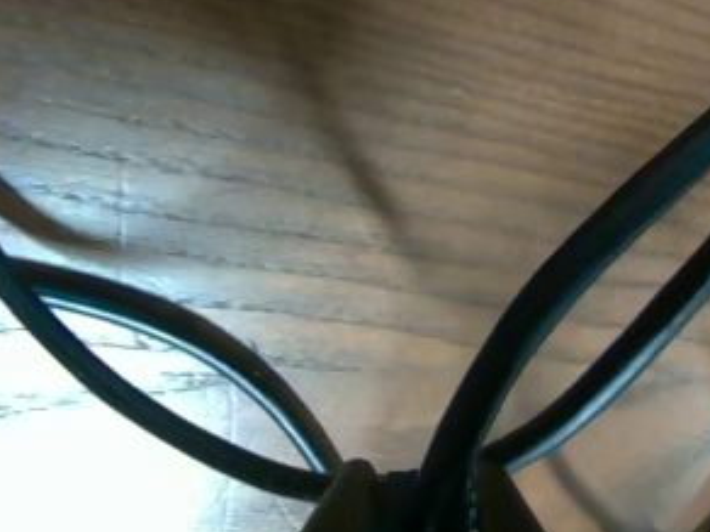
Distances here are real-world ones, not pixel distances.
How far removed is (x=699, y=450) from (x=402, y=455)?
9.4 cm

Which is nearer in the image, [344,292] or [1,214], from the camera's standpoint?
[1,214]

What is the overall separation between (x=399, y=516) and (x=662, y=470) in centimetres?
15.8

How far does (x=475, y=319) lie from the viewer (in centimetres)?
17.2

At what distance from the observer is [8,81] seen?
123 millimetres

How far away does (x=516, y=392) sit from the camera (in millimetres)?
183

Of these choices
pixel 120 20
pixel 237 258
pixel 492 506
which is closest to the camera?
pixel 492 506

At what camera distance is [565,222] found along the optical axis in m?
0.17

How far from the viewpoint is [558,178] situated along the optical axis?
6.44 inches

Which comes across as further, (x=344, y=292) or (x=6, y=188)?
(x=344, y=292)

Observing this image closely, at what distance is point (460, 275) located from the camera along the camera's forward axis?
6.55 inches

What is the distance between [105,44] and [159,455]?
0.08 meters

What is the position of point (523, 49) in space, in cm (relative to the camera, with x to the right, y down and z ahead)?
(3.3, -4.2, 14.8)

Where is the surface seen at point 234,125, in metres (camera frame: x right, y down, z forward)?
(-0.020, -0.024, 0.137)

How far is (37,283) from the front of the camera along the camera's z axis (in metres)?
0.14

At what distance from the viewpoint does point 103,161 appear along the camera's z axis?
133 mm

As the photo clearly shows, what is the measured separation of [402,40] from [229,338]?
6.5cm

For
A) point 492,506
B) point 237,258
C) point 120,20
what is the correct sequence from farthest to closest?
point 237,258 > point 120,20 > point 492,506

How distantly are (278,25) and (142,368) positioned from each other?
0.07 m

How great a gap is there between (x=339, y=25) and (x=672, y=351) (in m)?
0.12

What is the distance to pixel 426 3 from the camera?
5.45 inches

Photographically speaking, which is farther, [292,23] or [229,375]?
[229,375]

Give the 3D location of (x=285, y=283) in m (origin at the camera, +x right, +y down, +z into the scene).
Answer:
(-0.013, 0.003, 0.154)
